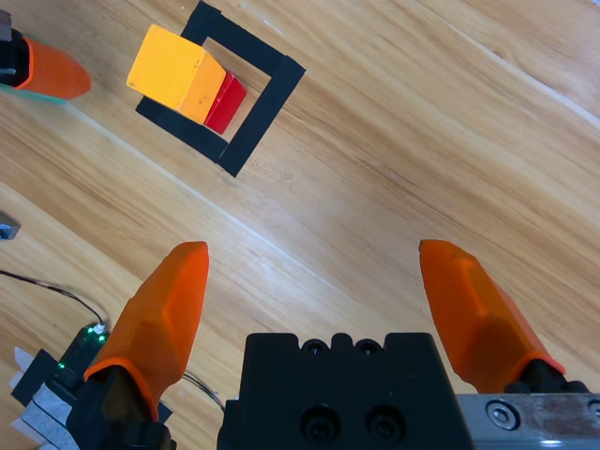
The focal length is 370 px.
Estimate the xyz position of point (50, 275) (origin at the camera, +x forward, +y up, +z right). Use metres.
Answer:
(0.323, -0.038, -0.222)

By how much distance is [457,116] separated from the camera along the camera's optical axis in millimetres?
282

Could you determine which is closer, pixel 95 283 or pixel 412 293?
pixel 412 293

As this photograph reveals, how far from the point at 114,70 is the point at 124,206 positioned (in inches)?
4.45

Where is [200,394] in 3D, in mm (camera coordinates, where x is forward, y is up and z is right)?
(320, -141, -87)

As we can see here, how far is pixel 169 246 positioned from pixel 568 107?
333 mm

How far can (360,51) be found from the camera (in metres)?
0.28

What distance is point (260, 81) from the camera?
293 mm

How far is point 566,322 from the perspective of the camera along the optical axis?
0.946ft

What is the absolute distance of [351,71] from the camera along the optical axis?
28.6 centimetres

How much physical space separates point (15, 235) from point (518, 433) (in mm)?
390

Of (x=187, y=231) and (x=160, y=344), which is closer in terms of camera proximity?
(x=160, y=344)

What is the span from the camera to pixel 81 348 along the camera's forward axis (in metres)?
0.31

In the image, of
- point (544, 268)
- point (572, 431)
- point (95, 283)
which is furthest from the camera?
point (95, 283)

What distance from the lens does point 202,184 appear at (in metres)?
0.30

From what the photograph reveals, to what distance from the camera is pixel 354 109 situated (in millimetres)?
288

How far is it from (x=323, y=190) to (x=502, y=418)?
235mm

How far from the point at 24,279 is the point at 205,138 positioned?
20.8cm

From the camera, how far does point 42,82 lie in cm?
26.3

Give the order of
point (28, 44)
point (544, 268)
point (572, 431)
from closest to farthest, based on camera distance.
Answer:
point (572, 431) < point (28, 44) < point (544, 268)

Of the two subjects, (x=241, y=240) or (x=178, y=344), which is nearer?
(x=178, y=344)

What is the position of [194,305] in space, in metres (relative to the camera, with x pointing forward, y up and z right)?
(0.122, -0.024, -0.035)

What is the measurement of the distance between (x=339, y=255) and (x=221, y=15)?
8.44 inches
